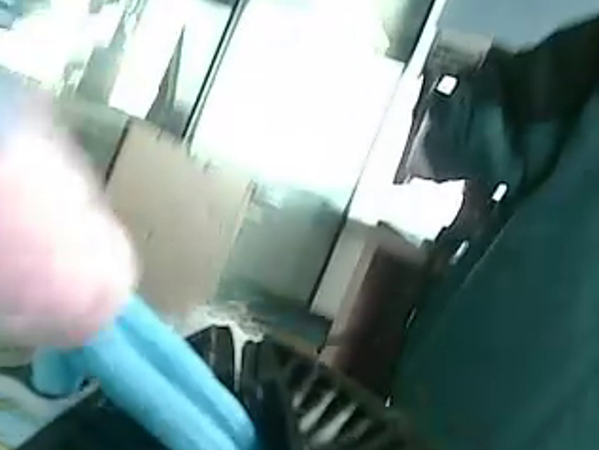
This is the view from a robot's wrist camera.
How much more depth does the spot at 405,222 have than the spot at 231,237?

About 0.514 m.

depth from camera for the spot at 110,186

About 1.052 m.

Find the distance between the spot at 110,186 and the spot at 74,99.

About 0.133 m.

the depth at the spot at 375,87?

About 1.749 m.

how about the spot at 473,418, is it farther than 0.44 m from the camera
Return a boolean.

True

need distance the spot at 375,87 to the spot at 405,222

About 0.330 m.

